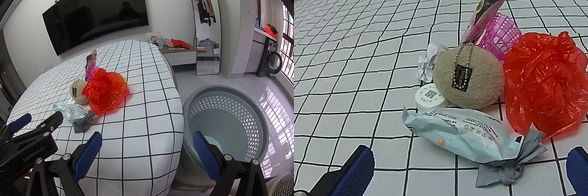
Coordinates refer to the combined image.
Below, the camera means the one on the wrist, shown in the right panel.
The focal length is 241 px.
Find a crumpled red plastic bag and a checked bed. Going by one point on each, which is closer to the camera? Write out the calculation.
Crumpled red plastic bag: at (549, 85), depth ≈ 19.1 cm
Checked bed: at (314, 93), depth ≈ 30.8 cm
Comparison: 19.1 < 30.8
Closer: crumpled red plastic bag
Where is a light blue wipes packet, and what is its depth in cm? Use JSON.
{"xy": [463, 132], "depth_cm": 18.2}
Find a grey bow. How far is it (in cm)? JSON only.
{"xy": [510, 167], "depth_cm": 19.1}
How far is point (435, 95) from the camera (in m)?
0.268
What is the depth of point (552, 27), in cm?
37.4
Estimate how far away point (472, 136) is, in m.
0.178
